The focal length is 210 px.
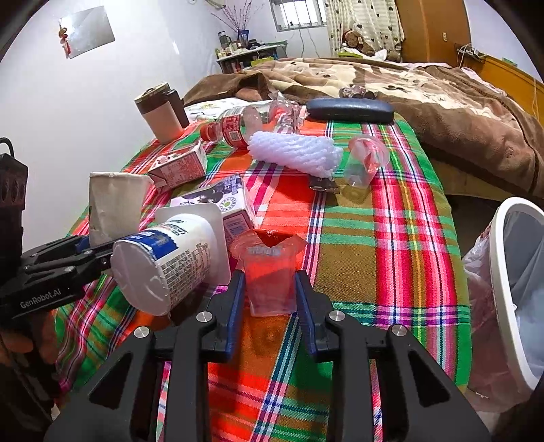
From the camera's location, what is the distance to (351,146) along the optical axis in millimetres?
179

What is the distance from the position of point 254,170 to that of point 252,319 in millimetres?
165

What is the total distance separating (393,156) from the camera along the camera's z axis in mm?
196

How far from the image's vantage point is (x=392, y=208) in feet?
0.502

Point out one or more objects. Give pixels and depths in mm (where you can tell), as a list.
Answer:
- clear plastic cup (269,272)
- white-rimmed trash bin (503,272)
- purple carton (231,204): 147 mm
- bag (112,201): 113 mm

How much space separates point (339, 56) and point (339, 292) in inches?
99.64

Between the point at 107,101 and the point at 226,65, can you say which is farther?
the point at 226,65

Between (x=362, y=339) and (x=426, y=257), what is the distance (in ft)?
0.331

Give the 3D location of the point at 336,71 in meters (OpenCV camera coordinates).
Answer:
(0.358, -0.793, 0.817)

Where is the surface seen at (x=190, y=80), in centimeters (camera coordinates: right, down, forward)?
(-68.9, -132.7, 148.2)

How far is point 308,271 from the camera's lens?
0.139 meters

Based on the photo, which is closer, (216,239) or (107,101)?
(216,239)

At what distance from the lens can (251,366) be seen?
0.341ft

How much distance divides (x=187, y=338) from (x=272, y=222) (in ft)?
0.410

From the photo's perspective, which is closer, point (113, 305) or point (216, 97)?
point (113, 305)

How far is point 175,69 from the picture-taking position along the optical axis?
1281 mm

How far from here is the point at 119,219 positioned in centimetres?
12.2

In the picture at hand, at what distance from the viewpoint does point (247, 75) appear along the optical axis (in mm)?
703
